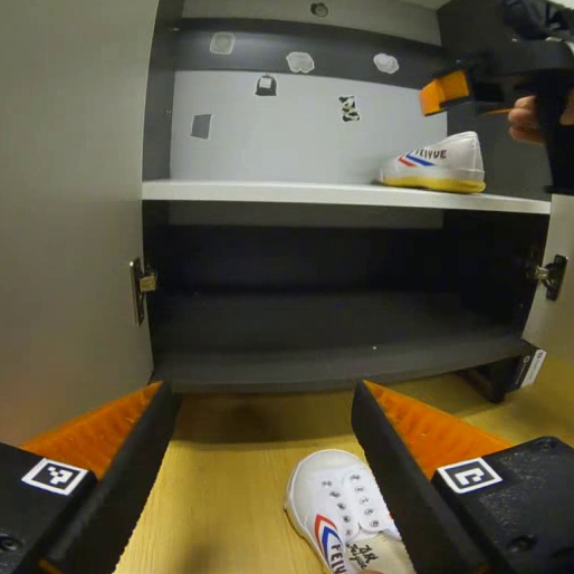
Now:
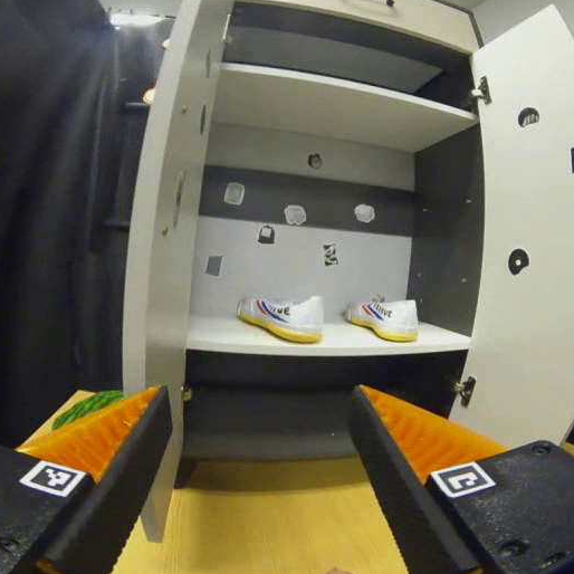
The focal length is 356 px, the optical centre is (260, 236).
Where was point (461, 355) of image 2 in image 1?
[541, 224]
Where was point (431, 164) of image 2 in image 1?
[457, 20]
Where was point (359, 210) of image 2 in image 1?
[378, 59]
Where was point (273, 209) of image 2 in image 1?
[272, 58]
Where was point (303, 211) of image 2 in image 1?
[309, 58]
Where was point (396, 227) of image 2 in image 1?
[426, 81]
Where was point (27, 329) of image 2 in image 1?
out of view
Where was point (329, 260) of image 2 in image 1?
[348, 115]
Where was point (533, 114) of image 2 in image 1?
out of view
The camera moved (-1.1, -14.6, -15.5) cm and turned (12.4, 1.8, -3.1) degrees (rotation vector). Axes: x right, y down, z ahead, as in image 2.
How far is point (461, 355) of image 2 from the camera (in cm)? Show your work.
Match in image 1: (541, 224)
Lens distortion: too large to triangulate
Depth by eye ≈ 50.3 cm
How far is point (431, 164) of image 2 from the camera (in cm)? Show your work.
Match in image 1: (457, 20)
Lens distortion: too large to triangulate
Depth by eye ≈ 70.5 cm
